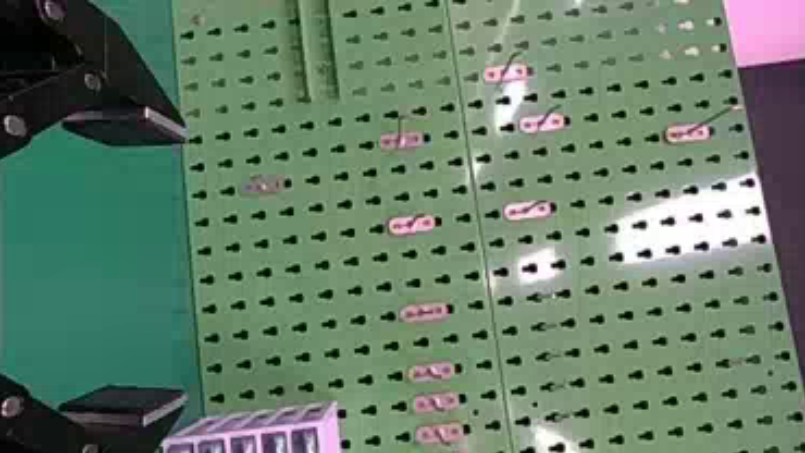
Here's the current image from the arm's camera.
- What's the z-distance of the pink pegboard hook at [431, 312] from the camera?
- About 79.3 centimetres.
